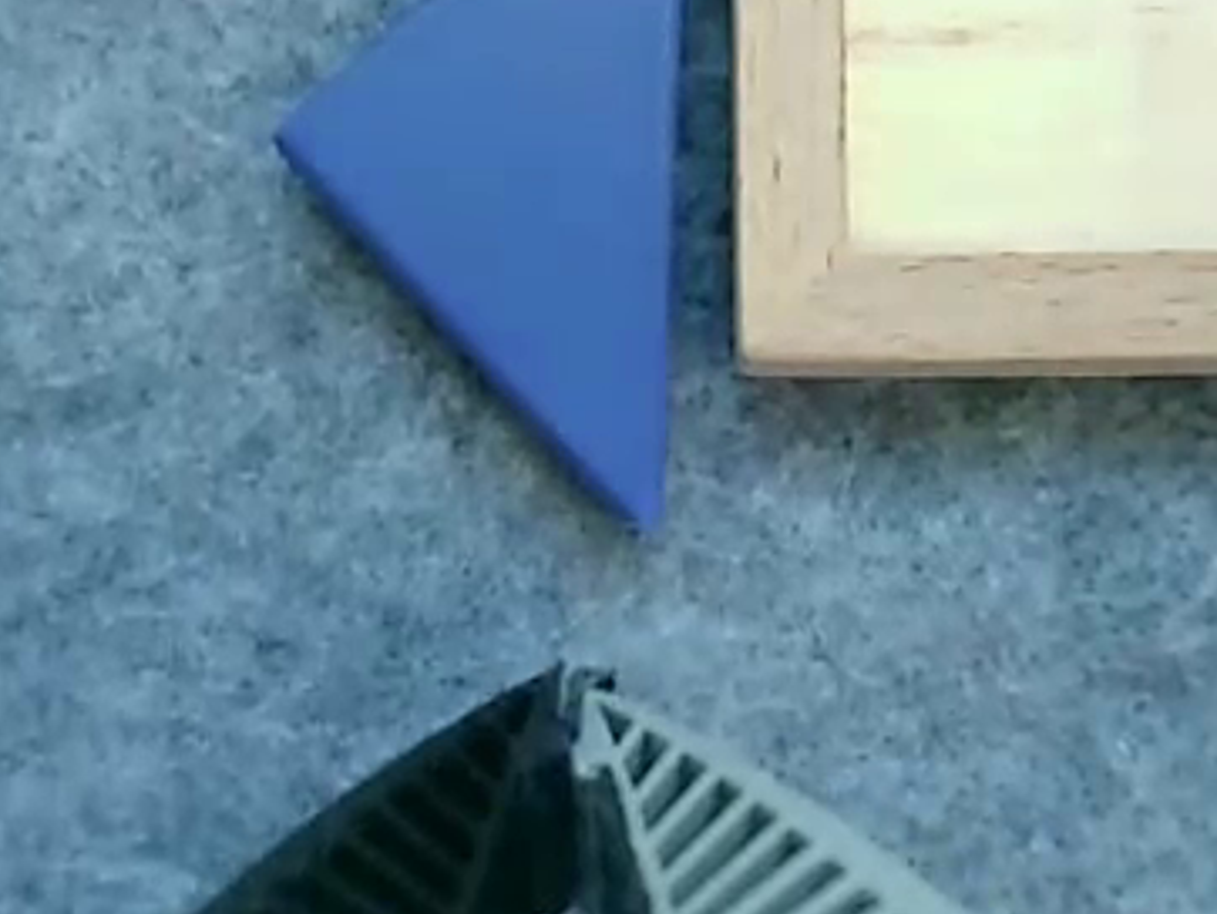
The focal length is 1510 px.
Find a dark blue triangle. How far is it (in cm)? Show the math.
Position in the image: (536, 226)
Edges: (277, 140), (673, 154)
Span in the image = sqrt((673 - 277)^2 + (154 - 140)^2) = 396 px
Actual span ≈ 3.3 cm
Depth = focal length * actual span / span in the image = 1510 * 3.3 / 396 = 12.6 cm
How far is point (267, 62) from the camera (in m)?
0.138
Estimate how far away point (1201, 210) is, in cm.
13.5
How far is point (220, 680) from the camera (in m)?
0.133
